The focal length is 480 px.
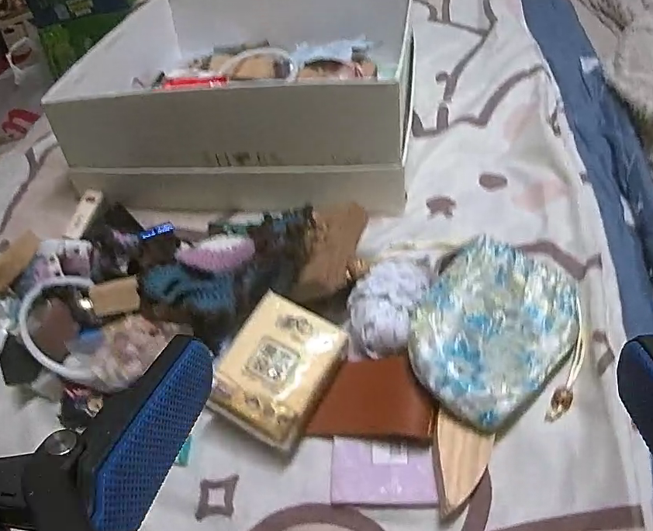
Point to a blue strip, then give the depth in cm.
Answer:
[608, 164], 35.7 cm

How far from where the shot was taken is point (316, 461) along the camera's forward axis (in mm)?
247

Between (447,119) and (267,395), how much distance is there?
1.034 ft

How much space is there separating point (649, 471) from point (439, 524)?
0.356 ft

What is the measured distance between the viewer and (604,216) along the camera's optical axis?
1.021 feet

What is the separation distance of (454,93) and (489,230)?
0.710 feet

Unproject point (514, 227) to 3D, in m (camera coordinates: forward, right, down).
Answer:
(0.315, 0.131, -0.025)

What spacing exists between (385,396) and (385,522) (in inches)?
2.68

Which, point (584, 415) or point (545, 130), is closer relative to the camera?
point (584, 415)

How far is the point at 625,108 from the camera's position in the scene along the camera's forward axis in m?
0.370

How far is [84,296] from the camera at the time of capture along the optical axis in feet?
0.955

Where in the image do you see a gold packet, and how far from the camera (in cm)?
[278,366], 24.5 cm

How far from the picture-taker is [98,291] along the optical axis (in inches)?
11.38

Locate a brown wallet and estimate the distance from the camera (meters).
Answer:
(371, 401), 0.245 meters

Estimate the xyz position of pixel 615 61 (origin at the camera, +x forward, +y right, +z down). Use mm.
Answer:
(410, 305, -215)

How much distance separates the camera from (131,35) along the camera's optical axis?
450mm

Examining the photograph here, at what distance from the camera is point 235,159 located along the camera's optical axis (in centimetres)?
34.9

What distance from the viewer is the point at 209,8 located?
505 millimetres

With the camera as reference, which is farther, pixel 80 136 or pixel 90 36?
pixel 90 36

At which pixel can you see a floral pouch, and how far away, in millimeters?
[492,327], 239 millimeters

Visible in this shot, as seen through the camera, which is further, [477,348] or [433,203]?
[433,203]
